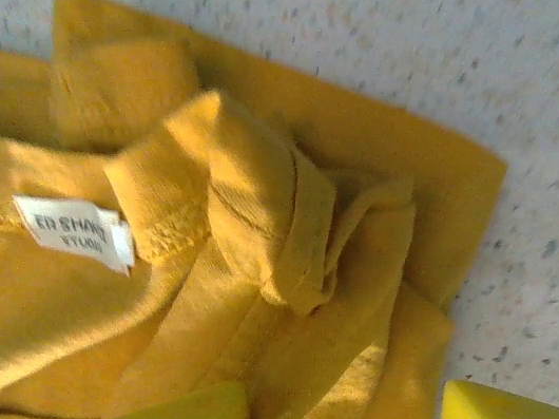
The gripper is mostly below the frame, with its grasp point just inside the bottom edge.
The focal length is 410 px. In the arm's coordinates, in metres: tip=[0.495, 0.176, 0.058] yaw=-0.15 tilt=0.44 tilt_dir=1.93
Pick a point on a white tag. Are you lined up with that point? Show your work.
White tag: at (74, 227)
Where the gripper would land: (358, 374)
Offset right in the picture ≈ -0.085 m
Offset up in the picture ≈ 0.039 m
Picture right, in the arm's axes = (cos(yaw), sin(yaw)) = (cos(-0.15), sin(-0.15)) = (0.989, -0.149)
Picture up, in the arm's axes = (-sin(yaw), cos(yaw)) = (0.149, 0.989)
Move = offset right × picture right + offset up × picture up = -0.085 × (0.989, -0.149) + 0.039 × (0.149, 0.989) = (-0.078, 0.051) m
New position = tip + move = (0.495, 0.176) + (-0.078, 0.051) = (0.417, 0.227) m
Distance to move = √((-0.078)² + 0.051²) = 0.093 m
Lined up (within 0.02 m)? 0.093 ≥ 0.02, so no
